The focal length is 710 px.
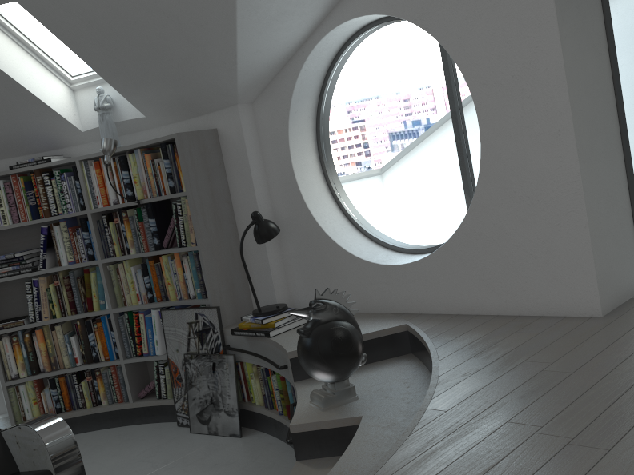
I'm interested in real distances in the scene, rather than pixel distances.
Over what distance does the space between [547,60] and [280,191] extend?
210 centimetres

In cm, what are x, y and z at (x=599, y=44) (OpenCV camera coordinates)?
(143, -98, 355)

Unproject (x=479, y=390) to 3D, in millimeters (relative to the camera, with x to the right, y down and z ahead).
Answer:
(630, 593, 2725)

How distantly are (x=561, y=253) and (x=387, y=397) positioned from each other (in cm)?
112

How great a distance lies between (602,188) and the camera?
347cm

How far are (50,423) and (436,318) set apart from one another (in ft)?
6.91

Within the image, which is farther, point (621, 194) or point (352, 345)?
point (621, 194)

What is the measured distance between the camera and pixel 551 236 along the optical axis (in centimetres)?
349

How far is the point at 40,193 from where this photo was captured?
532 cm

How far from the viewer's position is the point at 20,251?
554 centimetres

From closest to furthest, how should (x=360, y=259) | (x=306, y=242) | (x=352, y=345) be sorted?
(x=352, y=345) < (x=360, y=259) < (x=306, y=242)

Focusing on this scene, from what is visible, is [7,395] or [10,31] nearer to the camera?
[10,31]

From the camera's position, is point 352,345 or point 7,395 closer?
point 352,345

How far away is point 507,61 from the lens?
3.47 metres

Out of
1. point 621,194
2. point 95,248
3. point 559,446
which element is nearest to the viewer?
point 559,446

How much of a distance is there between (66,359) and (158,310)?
882 mm

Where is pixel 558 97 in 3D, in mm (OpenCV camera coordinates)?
(1141, -664, 3319)

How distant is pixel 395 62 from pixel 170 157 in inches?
1190

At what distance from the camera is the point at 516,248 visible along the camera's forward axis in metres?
3.64

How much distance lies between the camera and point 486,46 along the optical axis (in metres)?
3.53

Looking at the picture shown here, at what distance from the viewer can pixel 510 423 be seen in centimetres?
236

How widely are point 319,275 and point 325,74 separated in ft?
4.37

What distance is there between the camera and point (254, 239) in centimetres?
459
